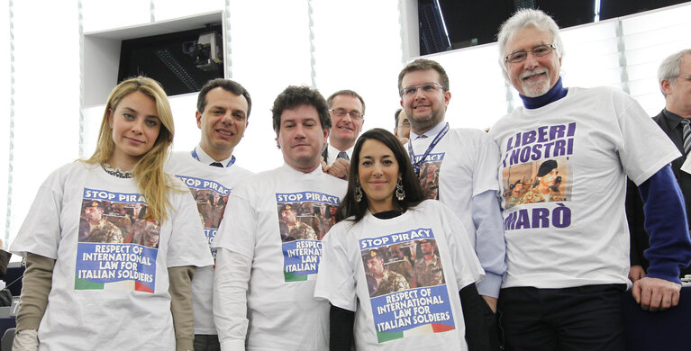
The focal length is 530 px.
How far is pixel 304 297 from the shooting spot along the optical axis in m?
1.81

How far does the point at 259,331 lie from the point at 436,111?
3.63 feet

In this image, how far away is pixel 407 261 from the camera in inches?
67.7

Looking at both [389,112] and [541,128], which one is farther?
[389,112]

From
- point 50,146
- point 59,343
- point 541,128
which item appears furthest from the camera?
point 50,146

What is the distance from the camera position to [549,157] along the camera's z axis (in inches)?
70.2

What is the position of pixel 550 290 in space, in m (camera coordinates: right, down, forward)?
(0.65, 0.37, 1.67)

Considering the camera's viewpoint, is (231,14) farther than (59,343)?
Yes

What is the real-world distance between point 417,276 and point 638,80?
134 inches

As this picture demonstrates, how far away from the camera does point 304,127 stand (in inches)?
79.4

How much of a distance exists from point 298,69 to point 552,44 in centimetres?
357

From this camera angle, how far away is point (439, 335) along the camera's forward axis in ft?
5.31

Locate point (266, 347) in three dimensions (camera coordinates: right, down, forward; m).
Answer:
(-0.27, 0.58, 1.77)

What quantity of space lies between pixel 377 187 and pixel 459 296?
1.51 feet

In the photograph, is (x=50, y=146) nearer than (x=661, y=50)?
No

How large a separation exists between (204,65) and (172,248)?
3.97 m

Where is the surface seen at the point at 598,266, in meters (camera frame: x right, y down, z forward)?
(0.80, 0.29, 1.65)

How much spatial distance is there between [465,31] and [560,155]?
3467 millimetres

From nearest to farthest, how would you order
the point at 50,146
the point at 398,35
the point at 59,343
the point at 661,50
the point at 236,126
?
the point at 59,343
the point at 236,126
the point at 661,50
the point at 398,35
the point at 50,146

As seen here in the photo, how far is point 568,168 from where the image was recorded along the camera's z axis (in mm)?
1750

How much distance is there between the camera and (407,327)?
1633 millimetres

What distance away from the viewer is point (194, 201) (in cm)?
193

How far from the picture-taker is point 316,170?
2.08 m
